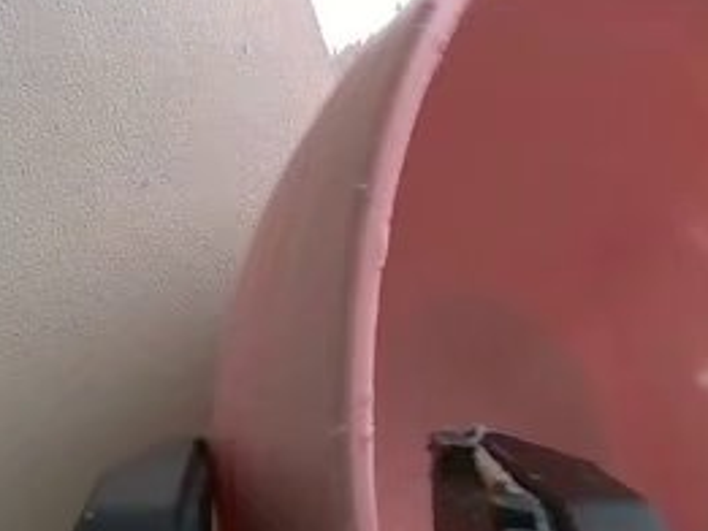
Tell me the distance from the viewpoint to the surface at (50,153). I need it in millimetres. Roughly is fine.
131 mm.

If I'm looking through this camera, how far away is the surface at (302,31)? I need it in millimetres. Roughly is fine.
162 mm.

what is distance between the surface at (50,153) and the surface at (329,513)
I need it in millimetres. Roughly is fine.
74 mm.

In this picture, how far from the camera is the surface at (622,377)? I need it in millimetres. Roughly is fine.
164 mm.

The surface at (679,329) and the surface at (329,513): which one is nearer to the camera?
The surface at (329,513).

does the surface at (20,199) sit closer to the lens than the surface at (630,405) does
Yes.

